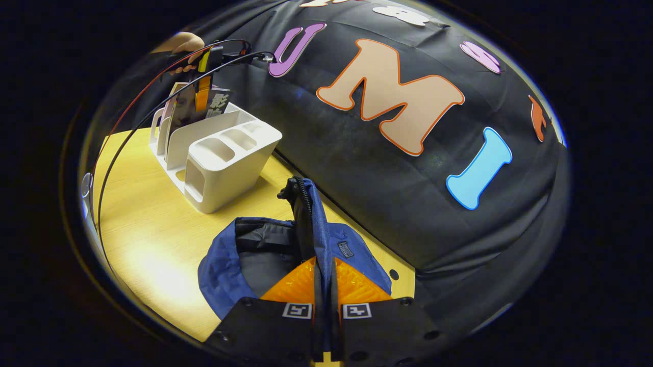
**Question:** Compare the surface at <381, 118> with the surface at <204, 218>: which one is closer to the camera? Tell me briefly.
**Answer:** Closer: the surface at <204, 218>

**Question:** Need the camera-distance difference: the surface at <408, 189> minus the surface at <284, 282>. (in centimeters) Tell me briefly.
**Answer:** Around 36.9 cm, I think.

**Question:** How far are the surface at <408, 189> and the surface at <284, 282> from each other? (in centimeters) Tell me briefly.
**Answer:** roughly 46.6 cm

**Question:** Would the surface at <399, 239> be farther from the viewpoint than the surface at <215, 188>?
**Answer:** Yes

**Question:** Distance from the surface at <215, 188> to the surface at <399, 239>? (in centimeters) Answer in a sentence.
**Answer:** My estimate is 60.6 cm.

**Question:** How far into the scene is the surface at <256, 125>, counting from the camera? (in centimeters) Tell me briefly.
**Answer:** 39.8 cm from the camera.

